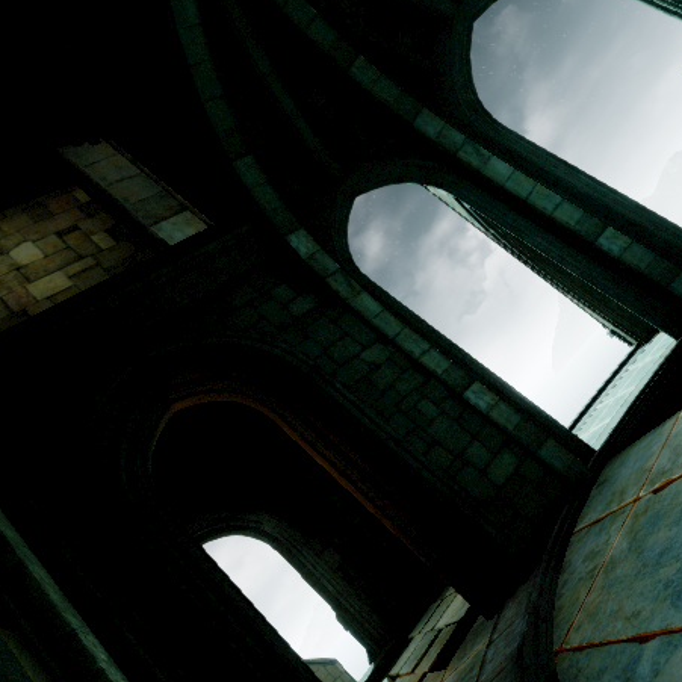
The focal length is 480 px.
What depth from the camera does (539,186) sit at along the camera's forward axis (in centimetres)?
754

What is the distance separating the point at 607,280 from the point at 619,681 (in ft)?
20.0

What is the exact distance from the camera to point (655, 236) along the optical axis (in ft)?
23.3

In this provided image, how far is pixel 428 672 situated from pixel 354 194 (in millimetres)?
7373

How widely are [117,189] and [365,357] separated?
4390mm

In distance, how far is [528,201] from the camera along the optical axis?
7.59 metres

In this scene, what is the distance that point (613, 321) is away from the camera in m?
9.93

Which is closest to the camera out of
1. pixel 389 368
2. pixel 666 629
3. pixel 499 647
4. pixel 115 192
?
pixel 666 629

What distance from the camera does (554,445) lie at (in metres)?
6.16

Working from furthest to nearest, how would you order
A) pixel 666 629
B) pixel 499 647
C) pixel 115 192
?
pixel 115 192 > pixel 499 647 > pixel 666 629

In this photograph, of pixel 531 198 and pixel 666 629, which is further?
pixel 531 198

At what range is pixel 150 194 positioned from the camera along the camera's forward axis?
289 inches

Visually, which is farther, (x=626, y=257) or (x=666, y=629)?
(x=626, y=257)

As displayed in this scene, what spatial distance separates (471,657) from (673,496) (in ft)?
9.17

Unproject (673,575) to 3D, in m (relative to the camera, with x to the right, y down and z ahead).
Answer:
(2.07, 1.45, 2.87)

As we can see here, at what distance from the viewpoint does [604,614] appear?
3278 millimetres

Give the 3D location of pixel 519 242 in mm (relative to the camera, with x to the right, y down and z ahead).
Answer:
(3688, -2008, 9840)

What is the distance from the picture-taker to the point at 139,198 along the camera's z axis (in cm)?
724

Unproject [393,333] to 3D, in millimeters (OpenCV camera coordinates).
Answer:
(781, -102, 6943)

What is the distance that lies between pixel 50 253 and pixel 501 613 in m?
7.49

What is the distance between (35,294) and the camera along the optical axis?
663 centimetres

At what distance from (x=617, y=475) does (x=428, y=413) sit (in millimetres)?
2279
